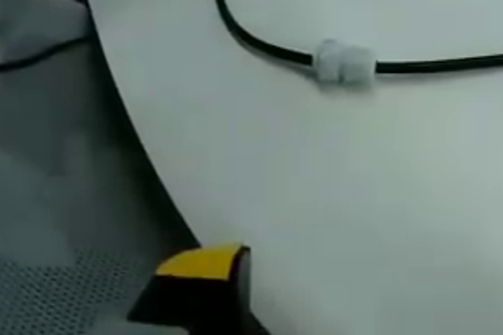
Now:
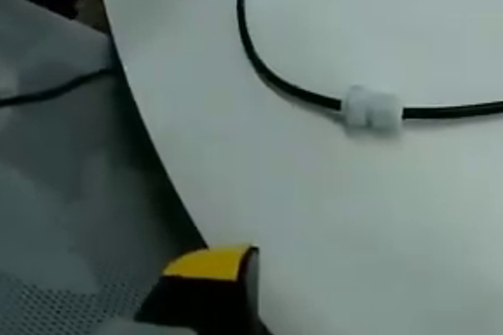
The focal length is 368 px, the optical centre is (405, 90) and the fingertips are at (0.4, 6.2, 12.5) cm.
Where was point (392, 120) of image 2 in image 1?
[365, 74]
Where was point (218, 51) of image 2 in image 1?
[193, 17]
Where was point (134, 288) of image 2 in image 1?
[116, 263]
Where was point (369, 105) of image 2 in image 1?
[342, 59]
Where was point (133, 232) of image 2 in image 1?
[113, 207]
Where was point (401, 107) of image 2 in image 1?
[374, 61]
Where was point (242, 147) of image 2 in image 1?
[215, 109]
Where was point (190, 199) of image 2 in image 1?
[166, 173]
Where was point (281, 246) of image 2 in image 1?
[263, 222]
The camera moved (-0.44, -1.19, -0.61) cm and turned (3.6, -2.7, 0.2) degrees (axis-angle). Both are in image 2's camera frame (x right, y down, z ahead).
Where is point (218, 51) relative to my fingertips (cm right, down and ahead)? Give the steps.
Match in image 1: (193, 17)
Lens distortion: too large to triangulate
Depth by eye: about 25.4 cm
Right of the camera: about -14.3 cm
Down from the camera: about -3.0 cm
From the fingertips = (right, down, depth) - fingertips = (-14.3, -3.0, 25.4) - (0.4, 6.2, 12.5) = (-14.7, -9.2, 12.9) cm
Between the fingers? no
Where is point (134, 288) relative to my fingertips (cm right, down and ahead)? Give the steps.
Match in image 1: (116, 263)
Lens distortion: too large to triangulate
Depth by eye: about 14.5 cm
Right of the camera: about -15.6 cm
Down from the camera: about 11.4 cm
From the fingertips = (right, down, depth) - fingertips = (-15.6, 11.4, 14.5) - (0.4, 6.2, 12.5) = (-16.0, 5.2, 2.0) cm
Between the fingers? no
